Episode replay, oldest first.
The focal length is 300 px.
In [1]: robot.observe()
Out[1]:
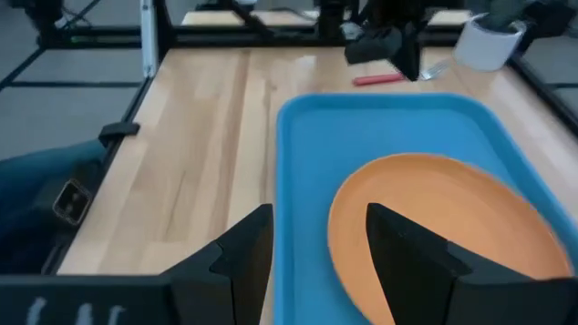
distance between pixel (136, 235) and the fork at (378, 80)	46 centimeters
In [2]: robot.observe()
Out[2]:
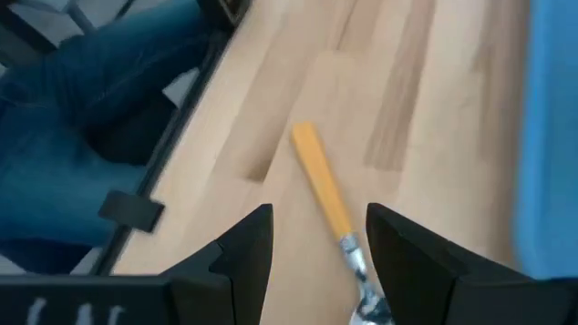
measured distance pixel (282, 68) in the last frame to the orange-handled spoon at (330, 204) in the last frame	13 centimeters
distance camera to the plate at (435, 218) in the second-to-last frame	36 centimeters
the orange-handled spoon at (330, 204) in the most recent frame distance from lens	19 centimeters
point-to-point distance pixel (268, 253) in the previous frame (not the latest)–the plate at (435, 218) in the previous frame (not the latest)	33 centimeters
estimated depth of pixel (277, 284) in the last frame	18 centimeters
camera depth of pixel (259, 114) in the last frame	24 centimeters
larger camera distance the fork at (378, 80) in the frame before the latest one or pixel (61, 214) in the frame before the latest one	the fork at (378, 80) in the frame before the latest one
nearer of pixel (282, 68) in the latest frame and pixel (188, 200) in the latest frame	pixel (188, 200) in the latest frame
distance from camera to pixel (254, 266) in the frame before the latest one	8 centimeters
